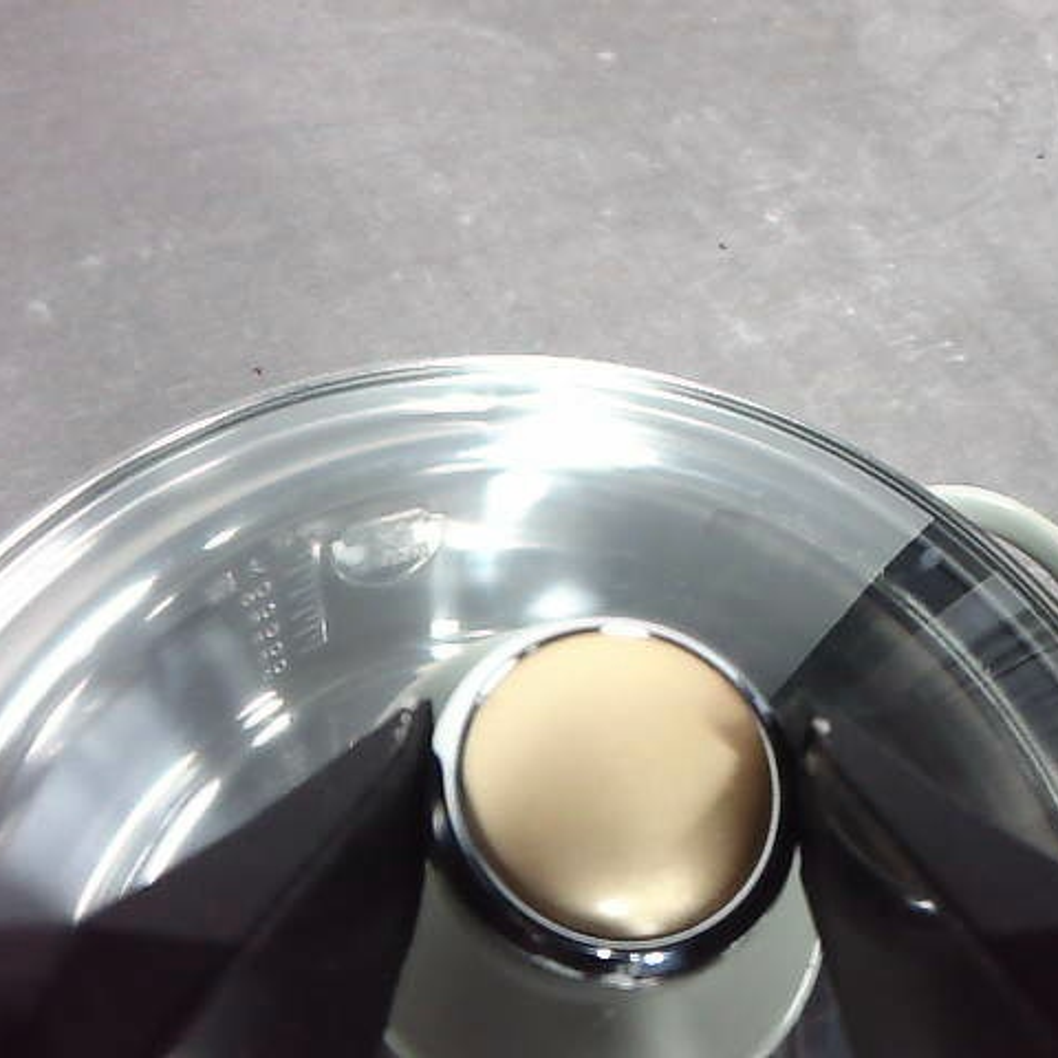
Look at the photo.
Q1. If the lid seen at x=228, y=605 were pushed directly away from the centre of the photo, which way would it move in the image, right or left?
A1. Left

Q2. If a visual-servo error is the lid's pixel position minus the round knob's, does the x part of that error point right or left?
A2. Left

